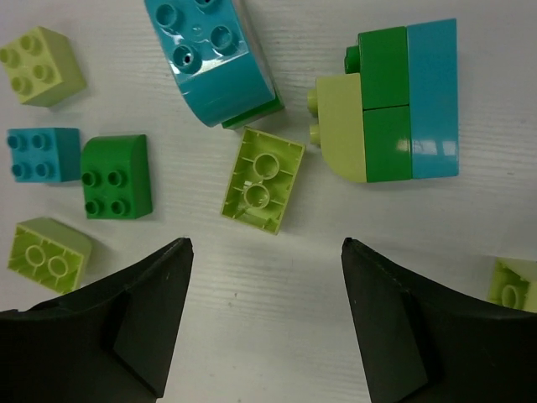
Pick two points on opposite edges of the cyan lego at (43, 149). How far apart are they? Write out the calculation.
Physical span ≈ 3.0 cm
Opposite edges: (43, 128), (43, 181)
Span in pixels = 181 - 128 = 53 px
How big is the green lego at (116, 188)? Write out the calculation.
Physical span ≈ 4.8 cm
Opposite edges: (112, 136), (119, 218)
Span in pixels = √((119 - 112)² + (218 - 136)²) = 82 px
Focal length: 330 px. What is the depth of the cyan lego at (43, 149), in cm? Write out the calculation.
Depth = focal length · physical span / span in pixels = 330 · 3.0 / 53 = 18.7 cm
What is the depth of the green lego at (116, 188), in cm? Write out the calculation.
Depth = focal length · physical span / span in pixels = 330 · 4.8 / 82 = 19.3 cm
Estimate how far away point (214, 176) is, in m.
0.19
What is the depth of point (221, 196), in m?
0.19
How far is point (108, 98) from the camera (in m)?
0.19
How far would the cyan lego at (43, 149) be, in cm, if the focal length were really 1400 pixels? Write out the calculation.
Depth = focal length · physical span / span in pixels = 1400 · 3.0 / 53 = 79.2 cm
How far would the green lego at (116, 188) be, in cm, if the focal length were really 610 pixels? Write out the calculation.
Depth = focal length · physical span / span in pixels = 610 · 4.8 / 82 = 35.7 cm
